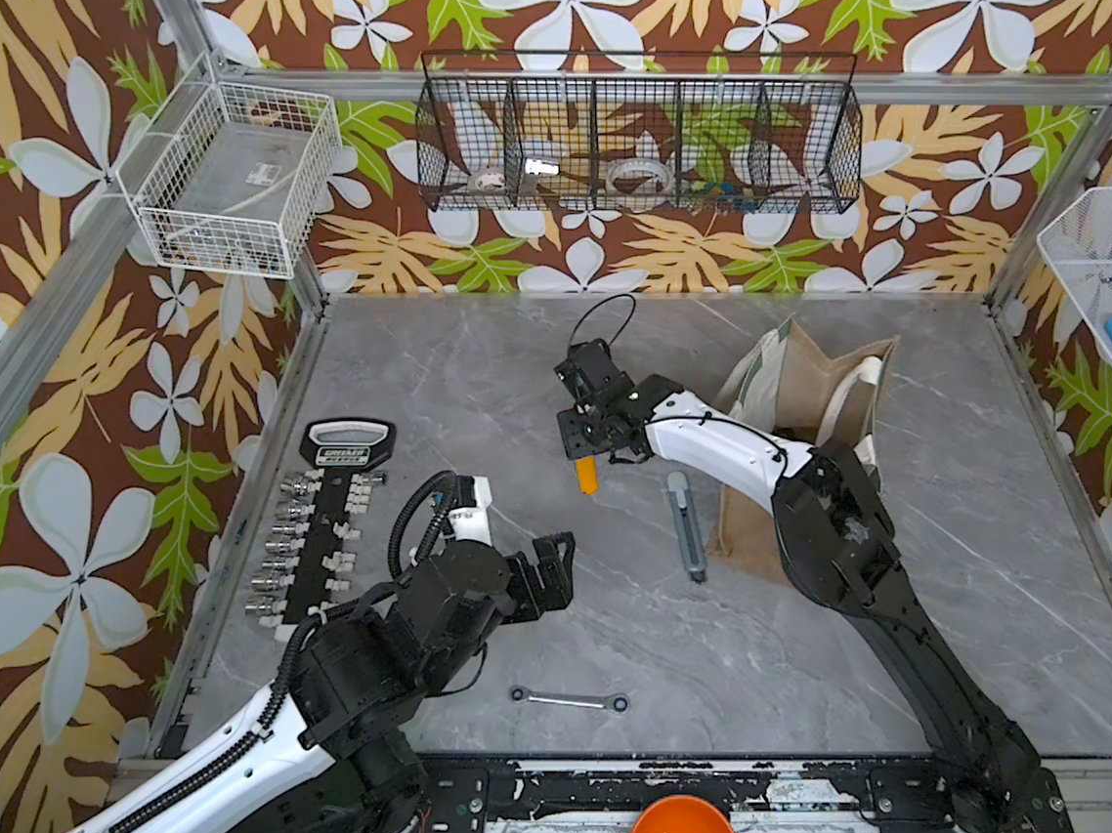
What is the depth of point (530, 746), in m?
0.799
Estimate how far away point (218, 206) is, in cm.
82.7
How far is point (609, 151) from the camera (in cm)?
101.0
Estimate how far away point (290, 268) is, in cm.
81.1
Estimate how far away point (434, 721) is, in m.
0.812
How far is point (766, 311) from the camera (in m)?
1.218
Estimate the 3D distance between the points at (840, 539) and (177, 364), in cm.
79.8
